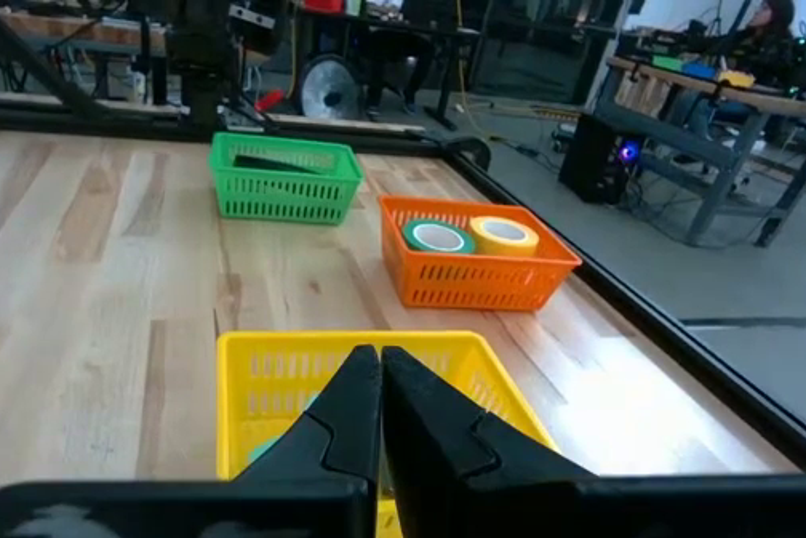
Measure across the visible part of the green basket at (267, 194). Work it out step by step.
True span ≈ 13.9 cm
Edges: (213, 174), (359, 184)
Apparent span = √((359 - 213)² + (184 - 174)²) = 146 px
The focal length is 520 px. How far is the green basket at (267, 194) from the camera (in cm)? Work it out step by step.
Distance = focal length × true span / apparent span = 520 × 13.9 / 146 = 49.5 cm
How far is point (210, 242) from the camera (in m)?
0.475
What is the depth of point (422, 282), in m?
0.411
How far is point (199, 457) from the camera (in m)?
0.274
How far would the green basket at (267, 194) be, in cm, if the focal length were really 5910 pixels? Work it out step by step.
Distance = focal length × true span / apparent span = 5910 × 13.9 / 146 = 562.7 cm
